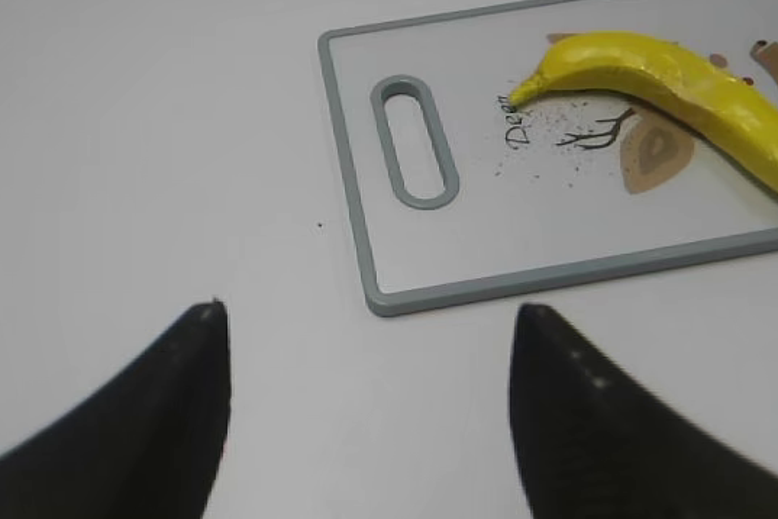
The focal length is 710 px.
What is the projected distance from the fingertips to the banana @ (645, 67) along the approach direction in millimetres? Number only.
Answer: 303
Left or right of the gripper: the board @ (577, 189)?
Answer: right
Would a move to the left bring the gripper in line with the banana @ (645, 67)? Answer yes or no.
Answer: no
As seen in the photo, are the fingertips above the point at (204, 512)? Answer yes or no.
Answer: yes
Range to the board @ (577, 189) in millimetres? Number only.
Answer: 393
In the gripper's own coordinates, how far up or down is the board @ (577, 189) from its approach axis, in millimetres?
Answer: 80 down
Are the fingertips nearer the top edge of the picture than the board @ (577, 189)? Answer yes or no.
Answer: no
